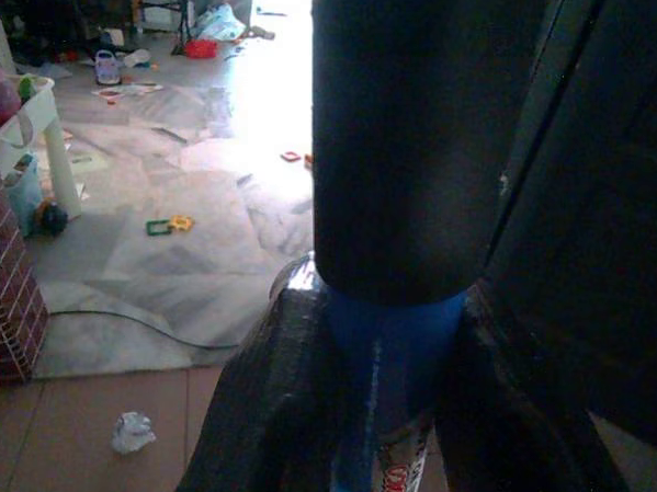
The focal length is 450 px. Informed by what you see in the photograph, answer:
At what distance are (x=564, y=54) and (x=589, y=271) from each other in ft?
1.445

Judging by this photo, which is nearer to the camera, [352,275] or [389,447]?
[352,275]

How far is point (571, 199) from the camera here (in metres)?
0.905

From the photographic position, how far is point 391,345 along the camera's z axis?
67 mm

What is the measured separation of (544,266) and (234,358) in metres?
1.036

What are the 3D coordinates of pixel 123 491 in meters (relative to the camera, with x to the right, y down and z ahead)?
(-0.370, 0.444, 0.817)

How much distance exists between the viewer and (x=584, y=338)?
996 millimetres

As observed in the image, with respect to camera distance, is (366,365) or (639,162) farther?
(639,162)

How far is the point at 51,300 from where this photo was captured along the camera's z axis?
1.139 metres

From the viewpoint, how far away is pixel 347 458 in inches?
3.37

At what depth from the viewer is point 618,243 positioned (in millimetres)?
887

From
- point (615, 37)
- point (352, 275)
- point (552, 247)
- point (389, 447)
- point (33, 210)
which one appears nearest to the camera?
point (352, 275)

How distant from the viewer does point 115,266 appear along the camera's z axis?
126.7 cm

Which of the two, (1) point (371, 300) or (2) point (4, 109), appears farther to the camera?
(2) point (4, 109)

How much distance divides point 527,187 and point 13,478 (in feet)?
3.707

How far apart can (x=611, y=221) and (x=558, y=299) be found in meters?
0.209

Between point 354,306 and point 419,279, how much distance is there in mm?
11

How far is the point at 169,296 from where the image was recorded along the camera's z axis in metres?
1.200

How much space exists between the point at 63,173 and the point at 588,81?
4.460 ft

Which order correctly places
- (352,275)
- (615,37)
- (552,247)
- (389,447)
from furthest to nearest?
(552,247)
(615,37)
(389,447)
(352,275)

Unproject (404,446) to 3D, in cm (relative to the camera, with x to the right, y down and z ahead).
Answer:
(1.5, 3.9, 8.6)

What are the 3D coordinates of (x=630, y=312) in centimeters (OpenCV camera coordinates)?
(62.8, 13.9, 92.0)

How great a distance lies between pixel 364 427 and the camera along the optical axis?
3.14 inches
